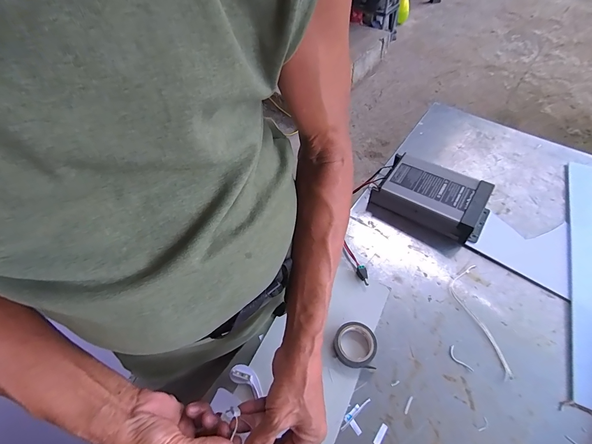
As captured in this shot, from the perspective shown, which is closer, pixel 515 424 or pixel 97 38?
pixel 97 38

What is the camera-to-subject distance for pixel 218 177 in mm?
256

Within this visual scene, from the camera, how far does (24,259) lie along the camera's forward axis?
209mm

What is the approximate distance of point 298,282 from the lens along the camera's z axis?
0.340 meters

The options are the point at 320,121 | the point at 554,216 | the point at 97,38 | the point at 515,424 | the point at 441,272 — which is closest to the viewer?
the point at 97,38

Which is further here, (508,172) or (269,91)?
(508,172)

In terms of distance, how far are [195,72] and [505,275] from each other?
0.530 meters

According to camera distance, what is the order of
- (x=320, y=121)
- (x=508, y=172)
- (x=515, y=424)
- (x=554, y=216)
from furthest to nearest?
(x=508, y=172), (x=554, y=216), (x=515, y=424), (x=320, y=121)

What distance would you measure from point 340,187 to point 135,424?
321 millimetres

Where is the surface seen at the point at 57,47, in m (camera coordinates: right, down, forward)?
(-0.105, -0.077, 0.130)

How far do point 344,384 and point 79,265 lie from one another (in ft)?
1.121

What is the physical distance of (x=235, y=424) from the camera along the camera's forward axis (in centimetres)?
32.1

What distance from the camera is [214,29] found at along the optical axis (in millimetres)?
163

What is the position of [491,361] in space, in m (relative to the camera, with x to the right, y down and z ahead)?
(0.268, 0.192, 0.405)

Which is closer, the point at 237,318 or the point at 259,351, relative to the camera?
the point at 237,318

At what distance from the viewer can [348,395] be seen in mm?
388

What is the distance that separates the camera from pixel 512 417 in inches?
14.59

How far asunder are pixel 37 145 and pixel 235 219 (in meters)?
0.141

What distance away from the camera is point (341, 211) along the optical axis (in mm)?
348

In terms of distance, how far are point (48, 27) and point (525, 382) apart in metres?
0.568

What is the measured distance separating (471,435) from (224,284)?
363 mm

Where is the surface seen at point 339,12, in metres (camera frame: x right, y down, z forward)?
(0.033, -0.158, 0.222)

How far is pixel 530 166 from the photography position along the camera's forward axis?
59.7 centimetres
